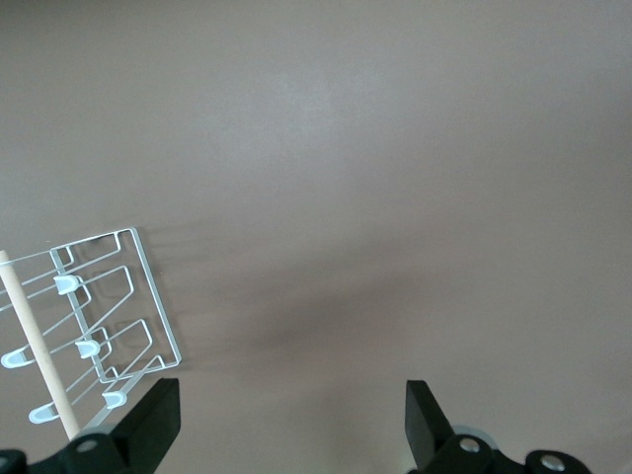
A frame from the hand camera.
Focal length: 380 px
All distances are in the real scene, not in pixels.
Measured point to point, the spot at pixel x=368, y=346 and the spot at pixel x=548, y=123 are 42.3 centimetres apart.
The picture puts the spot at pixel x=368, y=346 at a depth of 61.3 centimetres.
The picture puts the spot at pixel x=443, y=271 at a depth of 58.7 centimetres.
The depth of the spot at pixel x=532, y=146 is 54.8 centimetres.
